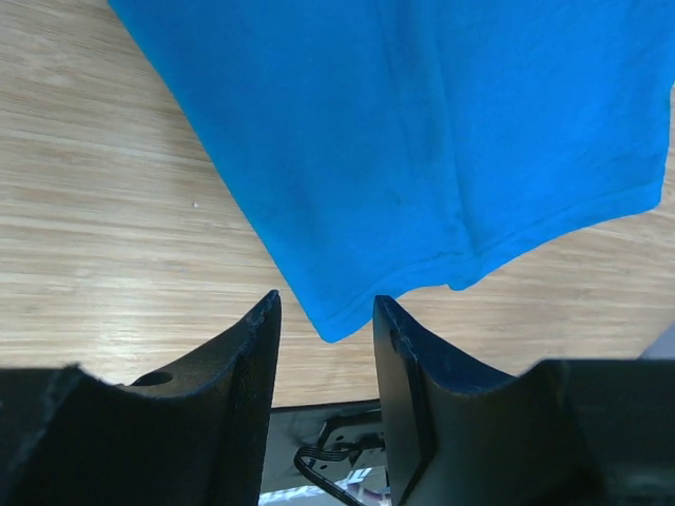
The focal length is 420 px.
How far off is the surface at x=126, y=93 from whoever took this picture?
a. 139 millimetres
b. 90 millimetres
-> a.
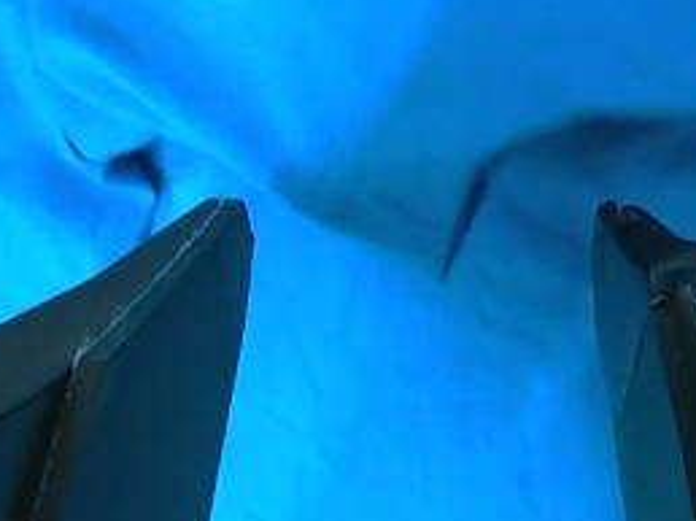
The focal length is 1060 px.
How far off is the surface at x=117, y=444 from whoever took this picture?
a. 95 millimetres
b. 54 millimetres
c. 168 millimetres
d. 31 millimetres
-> a.
